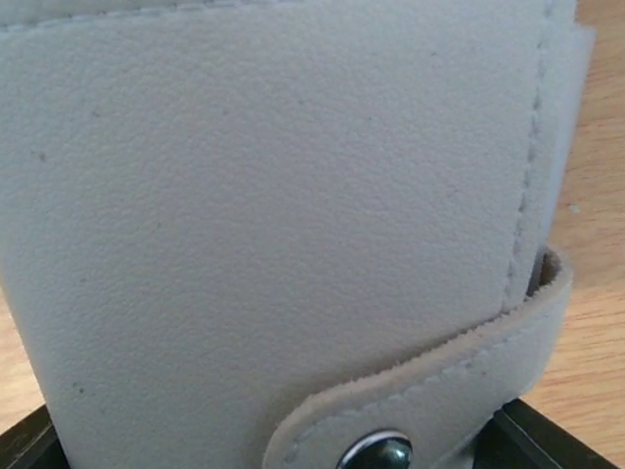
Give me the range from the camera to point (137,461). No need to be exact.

roughly 7 cm

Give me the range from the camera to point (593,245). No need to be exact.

roughly 11 cm

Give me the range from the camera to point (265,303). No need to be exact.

roughly 6 cm

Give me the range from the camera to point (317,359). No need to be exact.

roughly 6 cm

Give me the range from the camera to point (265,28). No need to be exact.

roughly 5 cm

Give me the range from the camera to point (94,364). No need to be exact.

roughly 6 cm

